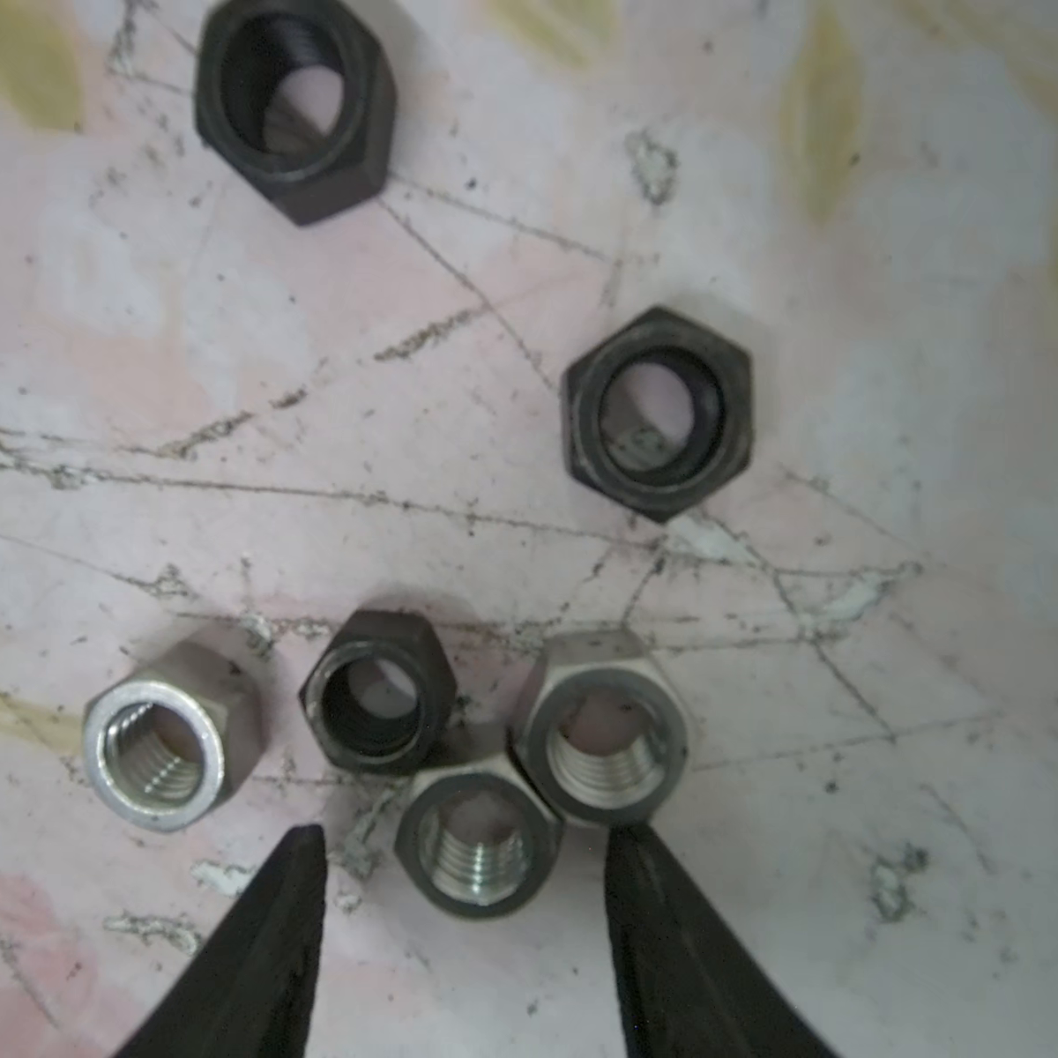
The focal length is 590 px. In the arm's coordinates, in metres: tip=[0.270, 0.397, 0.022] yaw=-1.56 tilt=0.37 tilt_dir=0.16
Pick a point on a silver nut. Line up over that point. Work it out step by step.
Silver nut: pixel (478, 846)
Going straight down, the gripper lands at: (463, 860)
Gap right in the picture: about 0.002 m
Gap up in the picture: about 0.001 m
Picture right, in the arm's axes = (cos(yaw), sin(yaw)) = (cos(-1.56), sin(-1.56)) = (0.011, -1.000)
Picture up, in the arm's axes = (-sin(yaw), cos(yaw)) = (1.000, 0.011)
Move = gap right * picture right + gap up * picture up = 0.002 * (0.011, -1.000) + 0.001 * (1.000, 0.011) = (0.001, -0.002) m
Goal = tip + move = (0.270, 0.397) + (0.001, -0.002) = (0.271, 0.395) m
Distance to move = sqrt(0.001^2 + (-0.002)^2) = 0.002 m
Lined up before moving (within 0.02 m)? 0.002 < 0.02, so yes
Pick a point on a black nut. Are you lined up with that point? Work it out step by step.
Black nut: pixel (376, 696)
Going straight down, the gripper lands at: (463, 860)
Gap right in the picture: about -0.014 m
Gap up in the picture: about 0.025 m
Picture right, in the arm's axes = (cos(yaw), sin(yaw)) = (cos(-1.56), sin(-1.56)) = (0.011, -1.000)
Picture up, in the arm's axes = (-sin(yaw), cos(yaw)) = (1.000, 0.011)
Move = gap right * picture right + gap up * picture up = -0.014 * (0.011, -1.000) + 0.025 * (1.000, 0.011) = (0.025, 0.014) m
Goal = tip + move = (0.270, 0.397) + (0.025, 0.014) = (0.295, 0.411) m
Distance to move = sqrt(0.025^2 + 0.014^2) = 0.029 m
Lined up (within 0.02 m)? 0.029 >= 0.02, so no
